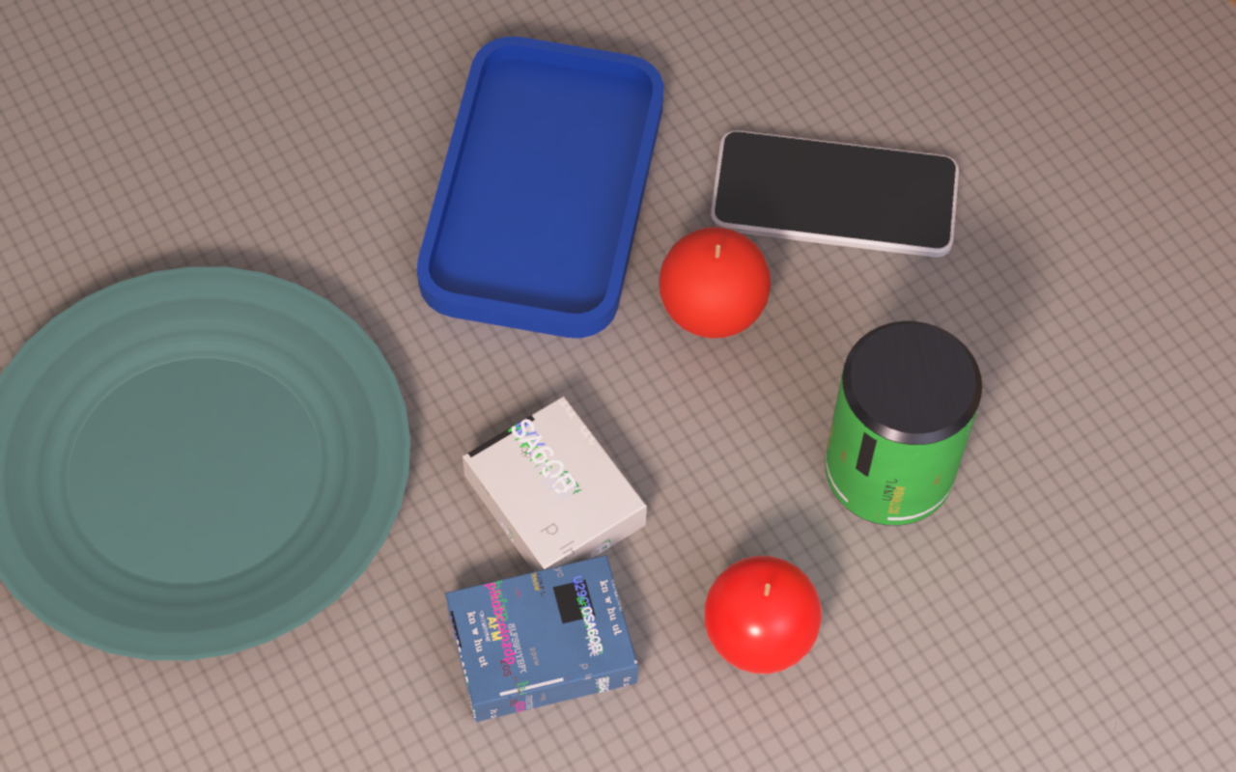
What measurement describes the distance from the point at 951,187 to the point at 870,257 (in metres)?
0.068

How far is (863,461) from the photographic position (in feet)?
4.061

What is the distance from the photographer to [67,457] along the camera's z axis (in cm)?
130.4

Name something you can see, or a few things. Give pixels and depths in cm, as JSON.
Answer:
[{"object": "plate", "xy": [195, 463], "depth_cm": 130.4}, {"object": "box", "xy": [542, 638], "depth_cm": 123.2}]

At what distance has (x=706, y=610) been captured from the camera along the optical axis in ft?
4.042

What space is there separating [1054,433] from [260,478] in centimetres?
45.4

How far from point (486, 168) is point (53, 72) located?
28.0 cm

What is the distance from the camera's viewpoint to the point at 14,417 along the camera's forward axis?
1.304m

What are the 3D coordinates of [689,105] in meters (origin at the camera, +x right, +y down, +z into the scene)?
(0.045, -0.174, 1.428)

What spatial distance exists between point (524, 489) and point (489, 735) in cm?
13.7

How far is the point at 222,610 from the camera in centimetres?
125.5

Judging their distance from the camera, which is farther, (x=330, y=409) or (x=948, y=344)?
(x=330, y=409)

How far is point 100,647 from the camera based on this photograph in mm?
1234

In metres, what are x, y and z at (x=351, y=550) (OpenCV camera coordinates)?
(-0.146, 0.090, 1.266)

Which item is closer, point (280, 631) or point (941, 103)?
point (280, 631)

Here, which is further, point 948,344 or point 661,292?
point 661,292

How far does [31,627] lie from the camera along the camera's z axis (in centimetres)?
126.1

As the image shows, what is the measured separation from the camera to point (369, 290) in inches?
53.68
